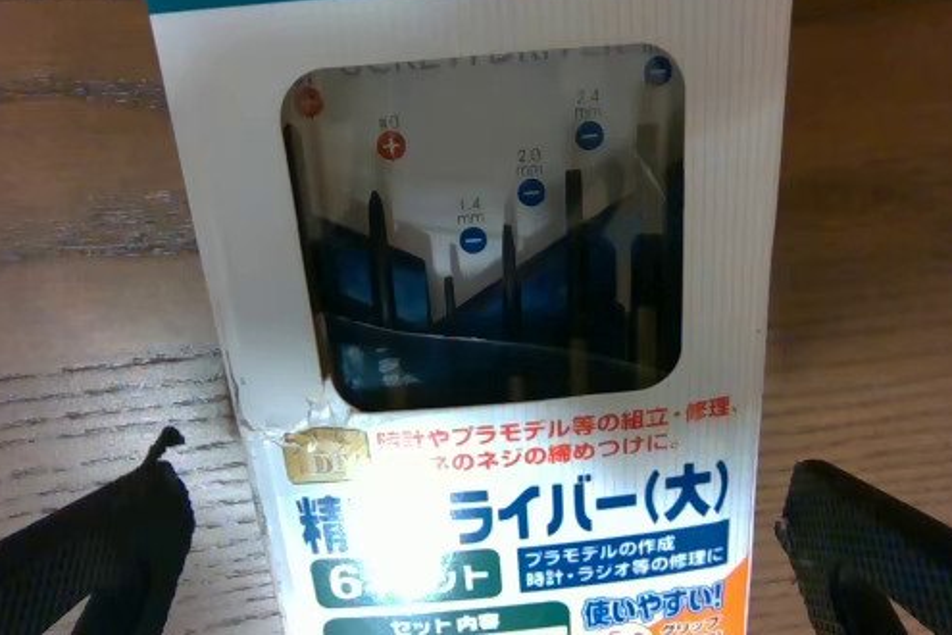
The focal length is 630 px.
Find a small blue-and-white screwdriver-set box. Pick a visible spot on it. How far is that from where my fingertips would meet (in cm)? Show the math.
Where the fingertips would meet: at (479, 515), depth: about 9.5 cm
Small blue-and-white screwdriver-set box: at (476, 116), depth: about 8.6 cm
Ahead = object depth - fingertip depth = 8.6 - 9.5 = -0.9 cm
Right of the fingertips: about 0.0 cm
Down from the fingertips: about -5.8 cm
Total distance = sqrt(ahead^2 + right^2 + down^2) = sqrt((-0.9)^2 + 0.0^2 + (-5.8)^2) = 5.9 cm
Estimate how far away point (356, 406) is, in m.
0.09
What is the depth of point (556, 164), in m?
0.09
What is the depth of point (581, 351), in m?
0.09
